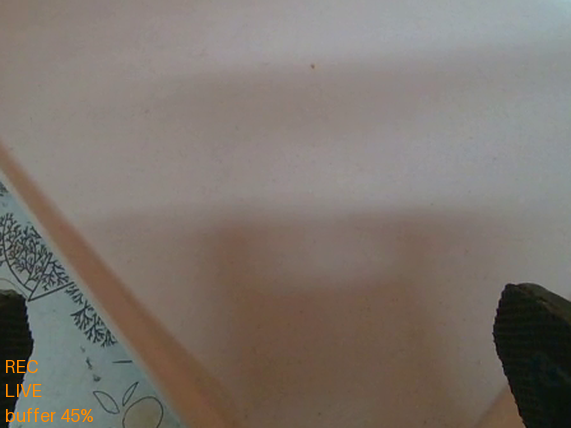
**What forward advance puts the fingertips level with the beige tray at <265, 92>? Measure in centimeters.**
14.3 cm

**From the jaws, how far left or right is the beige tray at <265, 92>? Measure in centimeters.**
Right 0.3 cm

